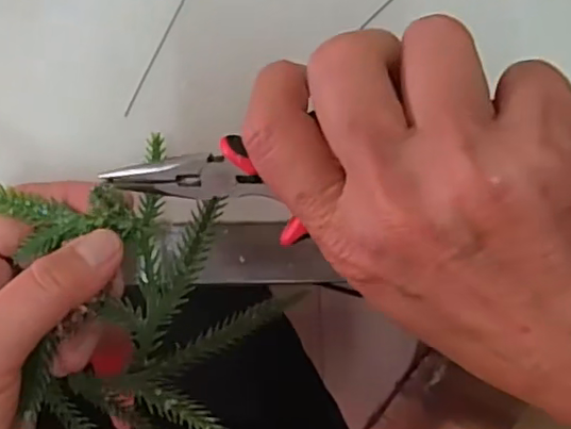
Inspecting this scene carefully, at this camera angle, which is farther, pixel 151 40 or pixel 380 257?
pixel 151 40

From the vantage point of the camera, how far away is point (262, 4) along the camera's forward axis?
1.071 feet

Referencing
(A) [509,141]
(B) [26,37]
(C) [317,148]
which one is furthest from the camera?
(B) [26,37]

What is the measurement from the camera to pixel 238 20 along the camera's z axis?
32.4 cm

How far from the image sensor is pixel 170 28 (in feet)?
1.044

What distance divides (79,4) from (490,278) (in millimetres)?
239

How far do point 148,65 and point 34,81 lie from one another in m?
0.057

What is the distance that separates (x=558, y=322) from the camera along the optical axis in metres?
0.175

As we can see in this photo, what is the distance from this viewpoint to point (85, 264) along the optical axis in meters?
0.208

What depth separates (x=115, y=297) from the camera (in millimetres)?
236

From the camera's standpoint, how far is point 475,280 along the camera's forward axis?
0.179 meters

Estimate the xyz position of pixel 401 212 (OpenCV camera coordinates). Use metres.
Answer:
(0.030, -0.001, 0.176)

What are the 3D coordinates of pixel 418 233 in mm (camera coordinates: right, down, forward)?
(35, 5, 176)

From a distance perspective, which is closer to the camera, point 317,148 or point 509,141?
point 509,141

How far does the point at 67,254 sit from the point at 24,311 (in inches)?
0.91

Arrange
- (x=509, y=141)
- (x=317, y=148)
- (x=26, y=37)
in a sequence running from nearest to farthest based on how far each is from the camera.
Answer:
(x=509, y=141) < (x=317, y=148) < (x=26, y=37)

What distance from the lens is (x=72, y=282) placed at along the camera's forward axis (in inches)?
8.00

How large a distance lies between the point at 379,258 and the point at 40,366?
0.422 feet

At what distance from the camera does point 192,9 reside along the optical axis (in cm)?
32.1

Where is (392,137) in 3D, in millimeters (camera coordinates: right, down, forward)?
(28, -21, 178)

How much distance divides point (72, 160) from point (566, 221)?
0.725 ft

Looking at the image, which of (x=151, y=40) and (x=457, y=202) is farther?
(x=151, y=40)

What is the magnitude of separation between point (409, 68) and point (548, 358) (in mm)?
85
